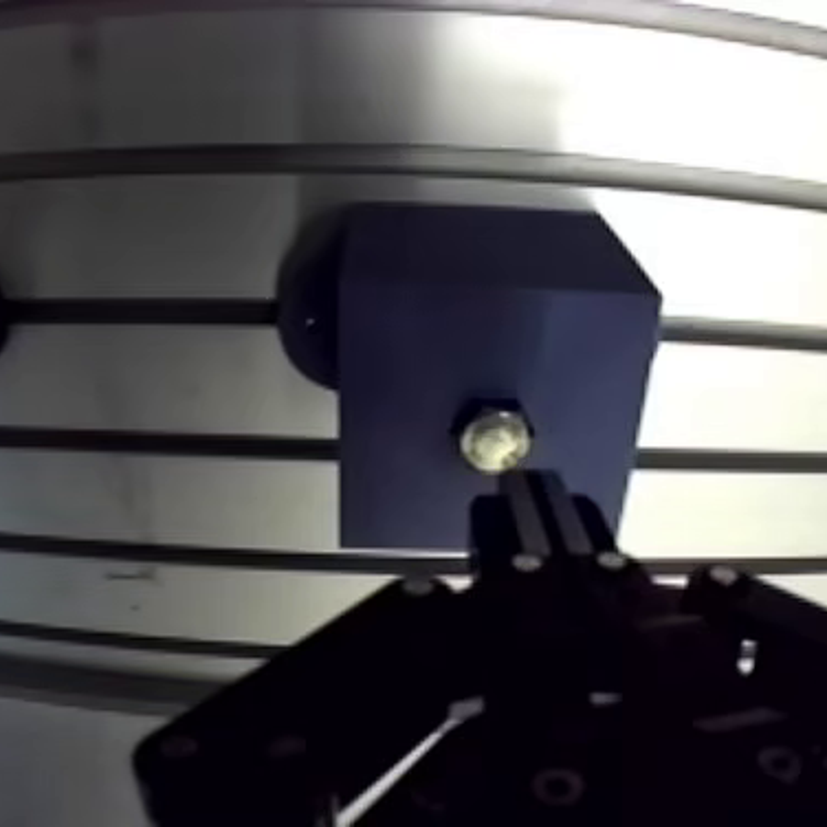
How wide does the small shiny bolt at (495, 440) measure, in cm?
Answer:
1.7 cm.
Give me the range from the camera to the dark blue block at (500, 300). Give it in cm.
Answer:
18.8 cm.
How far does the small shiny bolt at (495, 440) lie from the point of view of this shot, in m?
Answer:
0.197 m.
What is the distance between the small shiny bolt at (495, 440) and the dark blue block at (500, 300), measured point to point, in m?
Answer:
0.033 m.
